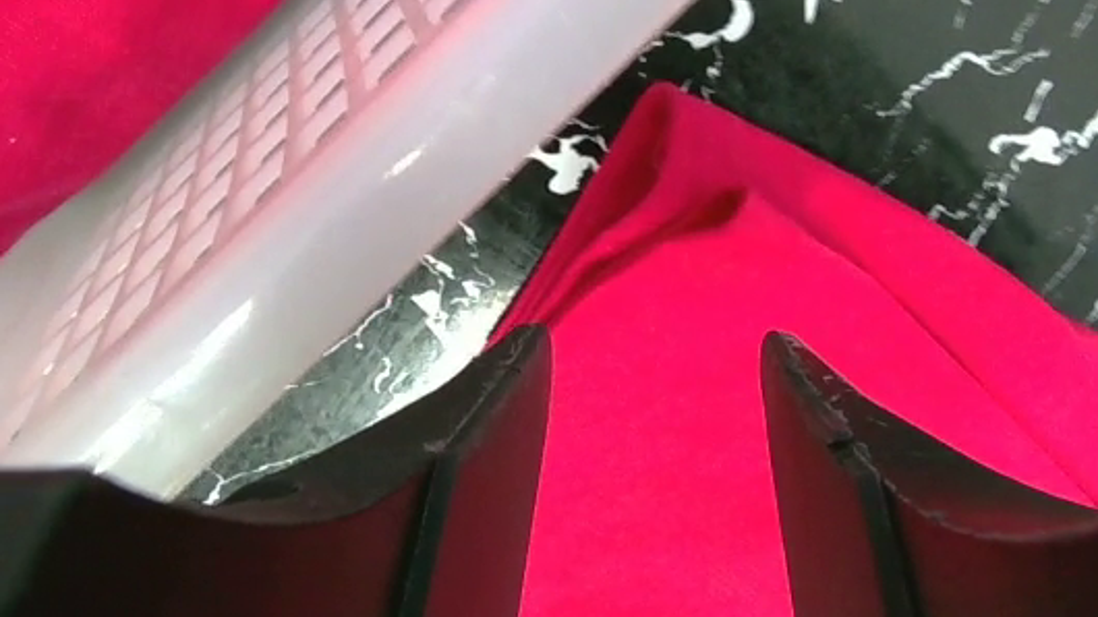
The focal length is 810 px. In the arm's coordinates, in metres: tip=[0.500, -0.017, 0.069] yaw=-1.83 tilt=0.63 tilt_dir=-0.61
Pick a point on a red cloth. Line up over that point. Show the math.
Red cloth: at (711, 234)
Where the gripper would land: (609, 278)
Gap right in the picture ≈ 0.024 m
Gap up in the picture ≈ 0.011 m
Picture right, in the arm's axes = (cos(yaw), sin(yaw)) = (cos(-1.83), sin(-1.83)) = (-0.256, -0.967)
Picture up, in the arm's axes = (-sin(yaw), cos(yaw)) = (0.967, -0.256)
Move = gap right × picture right + gap up × picture up = 0.024 × (-0.256, -0.967) + 0.011 × (0.967, -0.256) = (0.004, -0.026) m
Target = tip + move = (0.500, -0.017) + (0.004, -0.026) = (0.504, -0.043) m
Length of the move = √(0.004² + (-0.026)²) = 0.026 m
Lined up before the move (within 0.02 m)? 0.026 ≥ 0.02, so no
